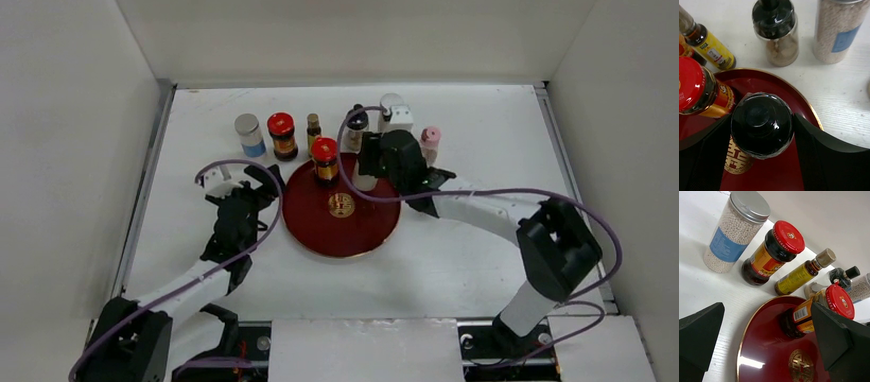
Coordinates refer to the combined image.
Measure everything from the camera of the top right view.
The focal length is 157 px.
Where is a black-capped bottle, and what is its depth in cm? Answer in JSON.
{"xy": [762, 129], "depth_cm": 12.3}
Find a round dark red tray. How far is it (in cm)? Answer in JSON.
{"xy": [809, 105], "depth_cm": 24.4}
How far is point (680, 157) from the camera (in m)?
0.06
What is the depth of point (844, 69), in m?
0.27
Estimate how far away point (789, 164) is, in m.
0.25
